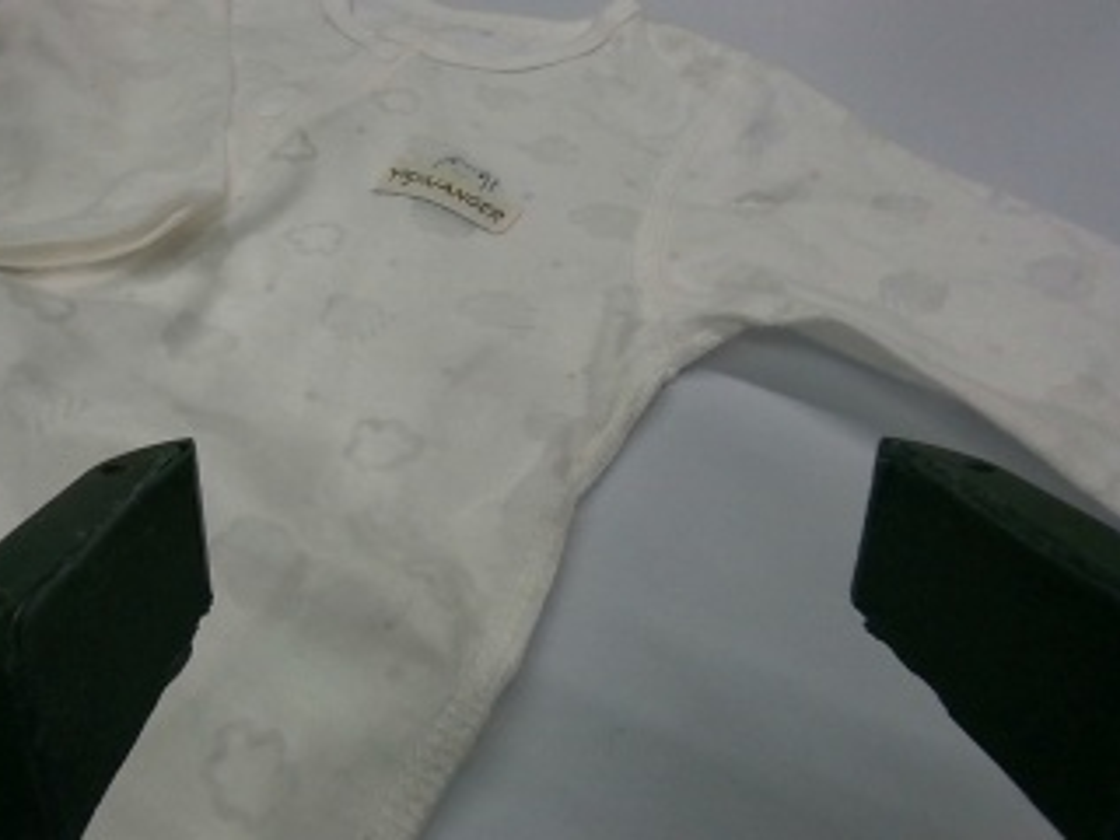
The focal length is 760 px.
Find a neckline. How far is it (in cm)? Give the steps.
Pixel: (561, 40)
Endpoints: (348, 35), (607, 35)
Apparent size = 607 - 348 = 259 px
Actual size ≈ 9.0 cm
Depth = focal length × actual size / apparent size = 760 × 9.0 / 259 = 26.4 cm
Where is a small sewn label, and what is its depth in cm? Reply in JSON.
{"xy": [432, 176], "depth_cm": 20.9}
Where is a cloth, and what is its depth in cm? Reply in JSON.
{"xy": [82, 260], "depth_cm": 18.3}
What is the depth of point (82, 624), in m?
0.068
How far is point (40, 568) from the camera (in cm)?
6.5
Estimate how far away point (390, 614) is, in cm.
12.7
